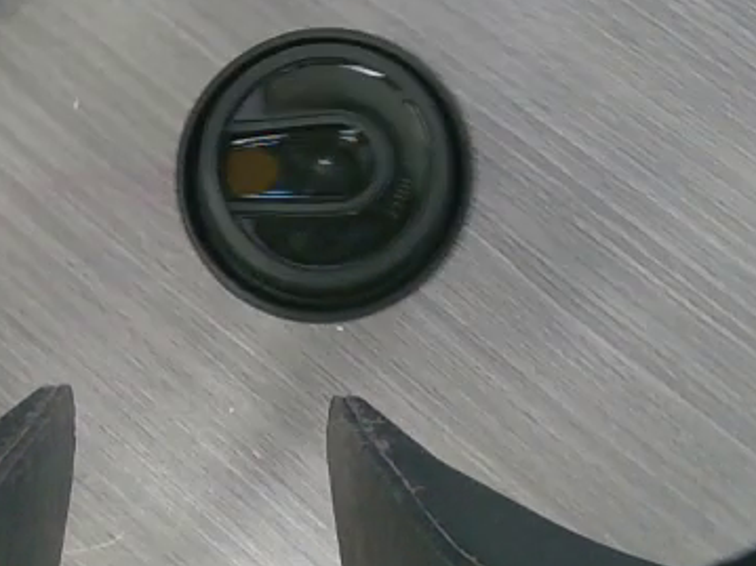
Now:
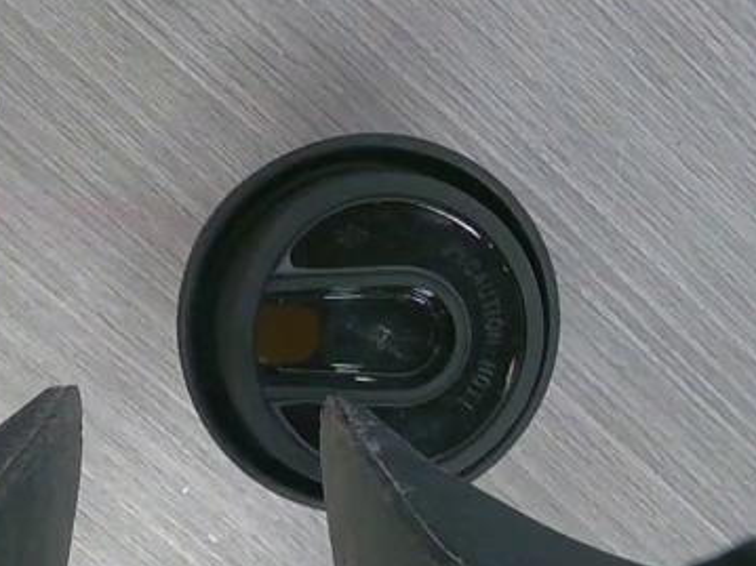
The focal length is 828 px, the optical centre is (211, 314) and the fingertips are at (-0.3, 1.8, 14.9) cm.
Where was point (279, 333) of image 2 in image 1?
[244, 170]
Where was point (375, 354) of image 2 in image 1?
[319, 181]
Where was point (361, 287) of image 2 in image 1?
[303, 129]
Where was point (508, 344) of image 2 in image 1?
[421, 167]
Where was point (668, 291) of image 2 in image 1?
[660, 218]
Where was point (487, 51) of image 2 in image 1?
[469, 28]
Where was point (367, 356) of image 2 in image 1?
[313, 183]
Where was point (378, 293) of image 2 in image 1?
[316, 131]
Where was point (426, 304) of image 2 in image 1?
[354, 138]
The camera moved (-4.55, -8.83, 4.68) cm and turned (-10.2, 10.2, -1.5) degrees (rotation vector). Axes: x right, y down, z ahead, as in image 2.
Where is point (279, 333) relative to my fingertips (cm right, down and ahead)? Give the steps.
Same point in image 1: (244, 170)
Lens distortion: small
Without the rotation = (244, 170) rotated by (10.2, -10.2, 1.5) degrees = (99, 8)
Parallax in y = 8 - 333 = -325 px
Pixels from centre = 8 - 314 = -306 px
Depth = (focal length * move down - pixels from centre * move ahead) / parallax = (828 * (-8.83) - (-306) * 4.68) / (-325) = (-7311.24 - (-1432.08)) / (-325) = -5879.16 / (-325) = 18.1 cm
Right of the camera = (x - centre x) * depth / focal length = (279 - 211) * 18.1 / 828 = 1.5 cm
Down from the camera = (y - centre y) * depth / focal length = (333 - 314) * 18.1 / 828 = 0.4 cm
Offset = (right, down, depth) - fingertips = (1.5, 0.4, 18.1) - (-0.3, 1.8, 14.9) = (1.8, -1.4, 3.2) cm
If I closed now, would that point be between the fingertips? no
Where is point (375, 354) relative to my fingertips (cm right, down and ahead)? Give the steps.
Same point in image 1: (319, 181)
Lens distortion: small
Without the rotation = (319, 181) rotated by (10.2, -10.2, 1.5) degrees = (178, 26)
Parallax in y = 26 - 354 = -328 px
Pixels from centre = 26 - 314 = -288 px
Depth = (focal length * move down - pixels from centre * move ahead) / parallax = (828 * (-8.83) - (-288) * 4.68) / (-328) = (-7311.24 - (-1347.84)) / (-328) = -5963.4 / (-328) = 18.2 cm
Right of the camera = (x - centre x) * depth / focal length = (375 - 211) * 18.2 / 828 = 3.6 cm
Down from the camera = (y - centre y) * depth / focal length = (354 - 314) * 18.2 / 828 = 0.9 cm
Offset = (right, down, depth) - fingertips = (3.6, 0.9, 18.2) - (-0.3, 1.8, 14.9) = (3.9, -0.9, 3.3) cm
If I closed now, would that point be between the fingertips? no
